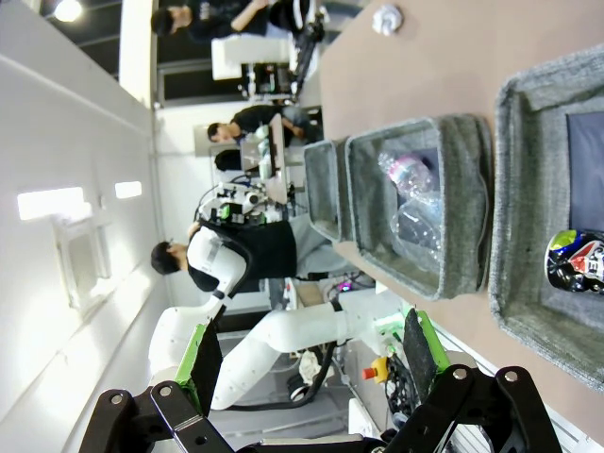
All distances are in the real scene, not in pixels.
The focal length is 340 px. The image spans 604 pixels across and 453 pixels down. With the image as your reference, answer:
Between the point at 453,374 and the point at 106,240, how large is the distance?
359.1cm

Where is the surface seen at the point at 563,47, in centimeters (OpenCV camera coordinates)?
(24.5, -17.3, 21.6)

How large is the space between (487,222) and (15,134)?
262.9cm

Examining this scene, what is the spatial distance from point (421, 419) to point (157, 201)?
19.978 feet

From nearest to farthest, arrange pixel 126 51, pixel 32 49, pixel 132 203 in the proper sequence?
1. pixel 32 49
2. pixel 132 203
3. pixel 126 51

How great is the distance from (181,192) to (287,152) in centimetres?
383.7

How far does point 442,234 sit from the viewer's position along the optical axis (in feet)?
1.184

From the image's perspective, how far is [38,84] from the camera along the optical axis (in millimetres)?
1964

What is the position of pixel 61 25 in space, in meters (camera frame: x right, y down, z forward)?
(-3.662, -3.224, 3.699)

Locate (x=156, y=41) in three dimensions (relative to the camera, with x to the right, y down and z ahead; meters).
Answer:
(-2.664, -3.595, 5.378)

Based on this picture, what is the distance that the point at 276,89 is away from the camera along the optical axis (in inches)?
187.83

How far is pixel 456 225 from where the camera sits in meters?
0.364

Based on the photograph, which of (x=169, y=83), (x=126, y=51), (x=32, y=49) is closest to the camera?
(x=32, y=49)

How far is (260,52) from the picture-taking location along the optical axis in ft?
15.378

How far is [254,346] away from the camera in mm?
883

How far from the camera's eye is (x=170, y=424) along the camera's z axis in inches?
3.15

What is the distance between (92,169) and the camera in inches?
121.05

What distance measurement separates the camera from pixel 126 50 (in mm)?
4835

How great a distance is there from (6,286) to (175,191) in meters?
4.405

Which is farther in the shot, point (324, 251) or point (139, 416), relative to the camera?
point (324, 251)

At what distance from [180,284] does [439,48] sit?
5.511 metres

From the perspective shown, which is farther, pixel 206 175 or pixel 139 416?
pixel 206 175
